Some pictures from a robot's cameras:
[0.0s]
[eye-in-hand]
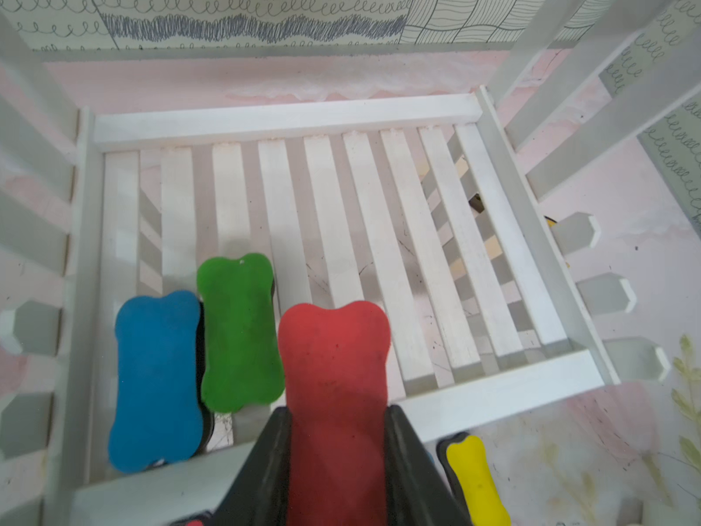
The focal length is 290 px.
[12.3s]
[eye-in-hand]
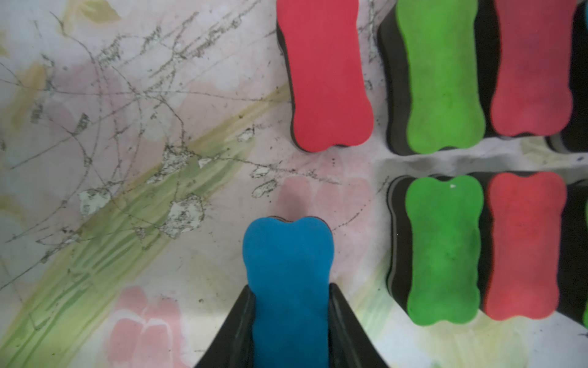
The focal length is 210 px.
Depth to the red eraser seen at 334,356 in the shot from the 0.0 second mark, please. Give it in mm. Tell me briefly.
Depth: 93 millimetres.

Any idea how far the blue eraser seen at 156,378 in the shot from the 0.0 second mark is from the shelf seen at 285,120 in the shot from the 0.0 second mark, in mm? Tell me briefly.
Roughly 162 millimetres.

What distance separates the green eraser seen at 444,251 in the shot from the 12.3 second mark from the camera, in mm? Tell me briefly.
It's roughly 105 millimetres from the lens.

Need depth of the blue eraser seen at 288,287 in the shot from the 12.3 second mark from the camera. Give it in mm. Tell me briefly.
That's 83 millimetres.

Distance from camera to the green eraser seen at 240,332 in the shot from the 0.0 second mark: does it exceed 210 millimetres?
No

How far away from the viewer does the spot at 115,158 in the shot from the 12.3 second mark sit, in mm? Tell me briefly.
That's 116 millimetres.

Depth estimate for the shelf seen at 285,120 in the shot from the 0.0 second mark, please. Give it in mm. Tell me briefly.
Roughly 200 millimetres from the viewpoint.

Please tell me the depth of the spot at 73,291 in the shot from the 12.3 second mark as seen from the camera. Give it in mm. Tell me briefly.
It's 122 millimetres away.

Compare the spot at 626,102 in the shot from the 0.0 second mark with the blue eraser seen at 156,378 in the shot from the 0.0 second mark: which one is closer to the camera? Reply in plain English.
The blue eraser seen at 156,378 in the shot from the 0.0 second mark, by the look of it.

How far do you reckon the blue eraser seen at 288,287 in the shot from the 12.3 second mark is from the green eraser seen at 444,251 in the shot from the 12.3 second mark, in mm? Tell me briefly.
Looks like 82 millimetres.

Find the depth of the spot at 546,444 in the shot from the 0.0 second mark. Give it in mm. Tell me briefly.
Around 306 millimetres.

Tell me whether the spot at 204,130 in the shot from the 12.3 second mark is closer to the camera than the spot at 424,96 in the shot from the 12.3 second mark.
No

